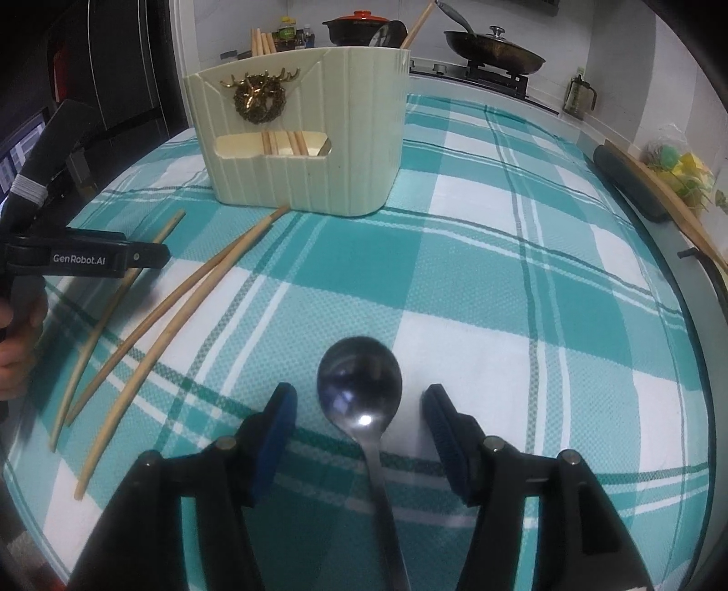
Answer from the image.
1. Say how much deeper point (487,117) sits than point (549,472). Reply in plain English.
Point (487,117) is farther from the camera than point (549,472) by 37.3cm.
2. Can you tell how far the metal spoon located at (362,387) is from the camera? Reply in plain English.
The estimated depth of the metal spoon located at (362,387) from the camera is 10.5cm.
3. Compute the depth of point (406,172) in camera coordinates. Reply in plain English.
As far as I can tell, point (406,172) is 24.7cm from the camera.
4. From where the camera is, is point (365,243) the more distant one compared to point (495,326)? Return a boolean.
true
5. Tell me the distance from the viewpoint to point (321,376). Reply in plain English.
In camera coordinates, point (321,376) has a depth of 11.0cm.
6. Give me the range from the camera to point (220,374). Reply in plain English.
Point (220,374) appears at a camera distance of 12.7cm.
